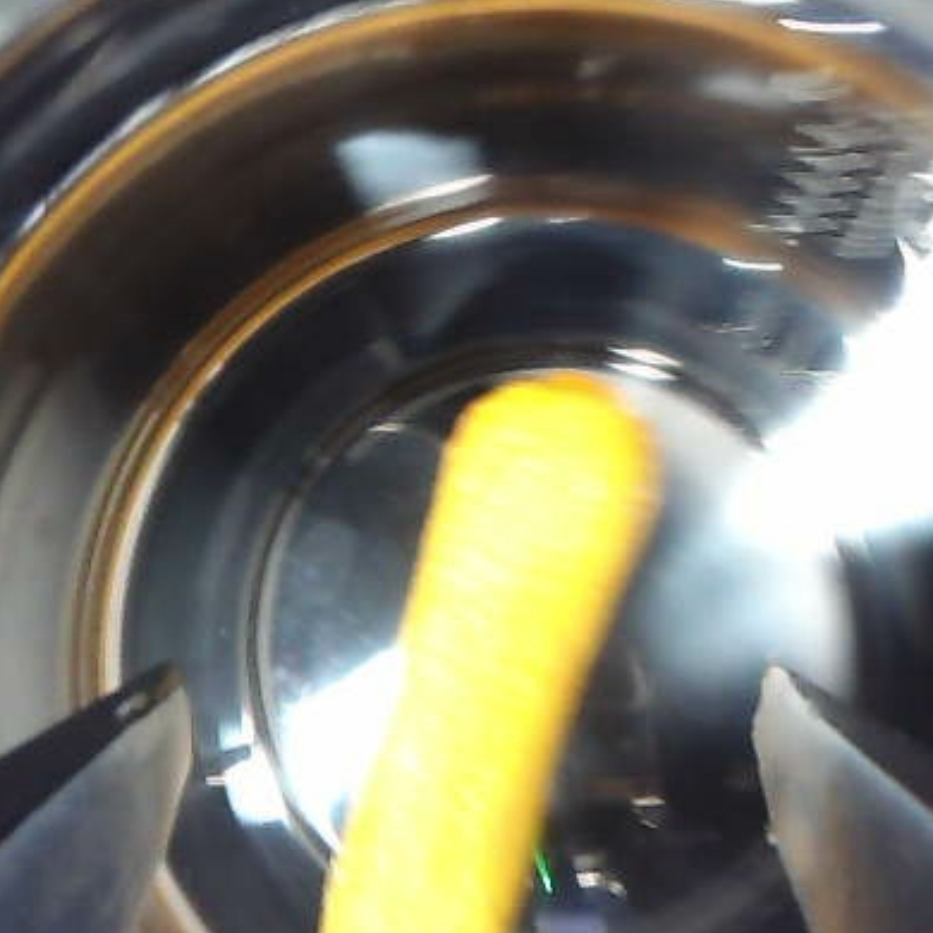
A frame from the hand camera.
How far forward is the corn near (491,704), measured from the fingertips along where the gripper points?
4.2 cm

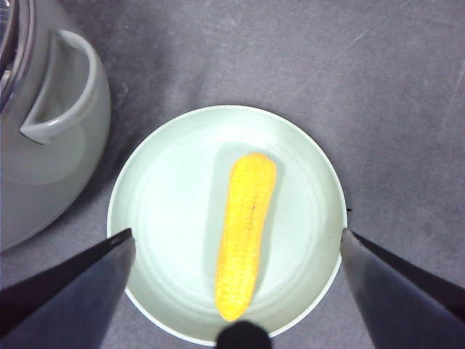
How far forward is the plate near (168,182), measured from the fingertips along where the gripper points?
16.5 cm

